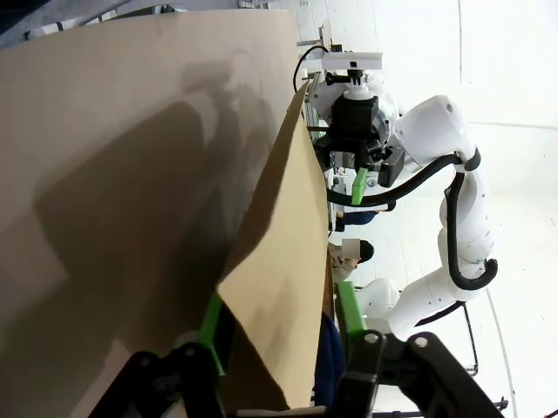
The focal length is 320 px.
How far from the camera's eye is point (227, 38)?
0.913 ft

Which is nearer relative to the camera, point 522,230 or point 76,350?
point 76,350

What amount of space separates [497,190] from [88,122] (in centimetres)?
515.1

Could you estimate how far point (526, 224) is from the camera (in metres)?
3.506

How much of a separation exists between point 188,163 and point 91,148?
0.311ft

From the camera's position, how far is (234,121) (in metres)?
0.305

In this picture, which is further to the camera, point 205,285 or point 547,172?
point 547,172

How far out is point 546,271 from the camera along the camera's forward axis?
294.1 cm

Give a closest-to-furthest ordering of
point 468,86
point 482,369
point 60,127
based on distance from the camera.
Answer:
point 60,127
point 482,369
point 468,86

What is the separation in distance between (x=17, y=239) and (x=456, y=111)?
52.5cm

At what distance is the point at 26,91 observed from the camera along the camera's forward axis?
8.6 centimetres

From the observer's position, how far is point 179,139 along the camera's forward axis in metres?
0.205

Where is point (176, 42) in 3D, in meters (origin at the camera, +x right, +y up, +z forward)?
(-0.072, 0.119, 0.189)

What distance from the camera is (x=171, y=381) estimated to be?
94mm

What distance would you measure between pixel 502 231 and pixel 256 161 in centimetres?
436.5

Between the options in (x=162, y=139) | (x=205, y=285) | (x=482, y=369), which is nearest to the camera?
(x=162, y=139)

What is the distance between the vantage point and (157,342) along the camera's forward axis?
17.3 cm

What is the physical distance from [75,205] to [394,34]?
3998 mm

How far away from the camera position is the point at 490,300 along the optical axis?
2849 mm

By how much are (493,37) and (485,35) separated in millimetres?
125

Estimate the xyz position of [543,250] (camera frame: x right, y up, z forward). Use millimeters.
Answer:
(3545, -494, 3160)

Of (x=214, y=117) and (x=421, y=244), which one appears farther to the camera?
(x=421, y=244)

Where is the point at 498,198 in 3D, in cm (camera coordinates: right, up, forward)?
(326.4, 23.3, 393.2)
